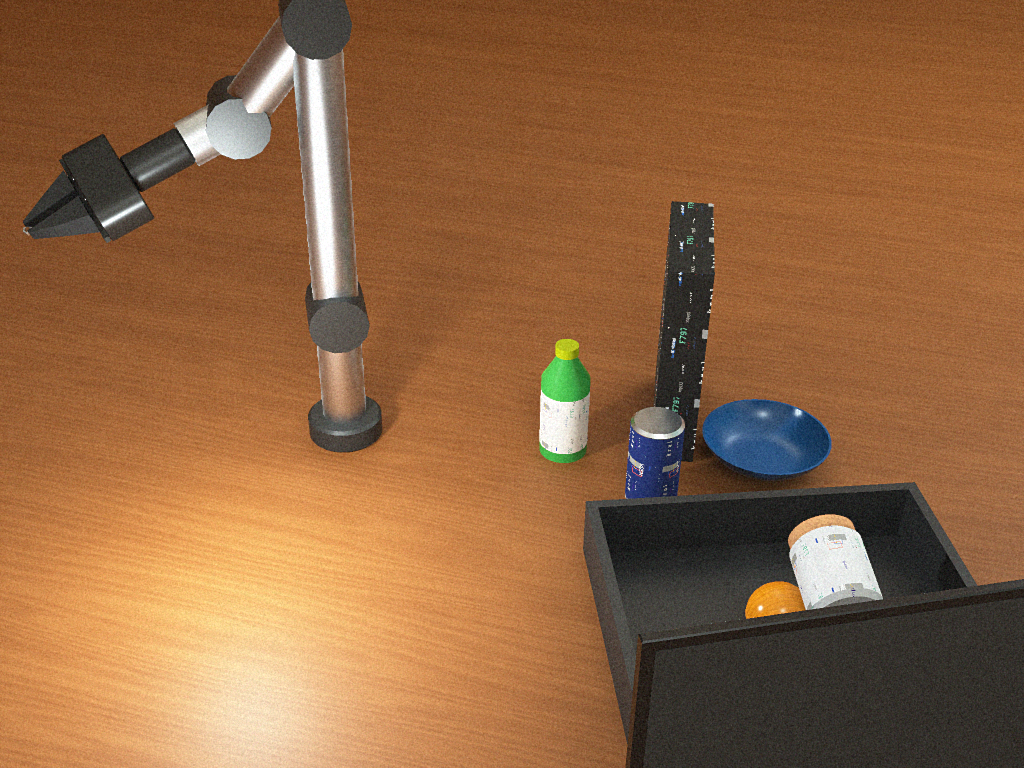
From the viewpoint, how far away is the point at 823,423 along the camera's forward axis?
1689 millimetres

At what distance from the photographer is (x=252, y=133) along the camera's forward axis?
4.686 ft

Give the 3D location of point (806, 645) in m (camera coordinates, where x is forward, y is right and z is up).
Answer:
(0.758, 0.184, -0.163)

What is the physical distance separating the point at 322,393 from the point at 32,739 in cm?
56.7

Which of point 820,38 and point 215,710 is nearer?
point 215,710

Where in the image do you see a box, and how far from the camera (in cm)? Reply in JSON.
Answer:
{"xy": [685, 314], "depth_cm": 148.9}

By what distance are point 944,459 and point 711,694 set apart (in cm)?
97.4

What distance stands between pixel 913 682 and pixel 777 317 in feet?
3.862

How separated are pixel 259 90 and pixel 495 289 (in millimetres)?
681

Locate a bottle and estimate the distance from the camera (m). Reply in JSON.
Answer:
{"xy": [564, 405], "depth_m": 1.555}

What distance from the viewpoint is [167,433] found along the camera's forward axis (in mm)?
1652

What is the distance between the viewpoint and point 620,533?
144.1 centimetres

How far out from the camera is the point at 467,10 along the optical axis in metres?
3.247

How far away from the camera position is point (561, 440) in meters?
1.587

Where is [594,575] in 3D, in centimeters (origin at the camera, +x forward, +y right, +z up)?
(138.5, 9.4, -21.8)

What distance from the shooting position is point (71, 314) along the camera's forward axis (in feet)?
6.269

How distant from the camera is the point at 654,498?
1.430m

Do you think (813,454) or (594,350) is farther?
(594,350)
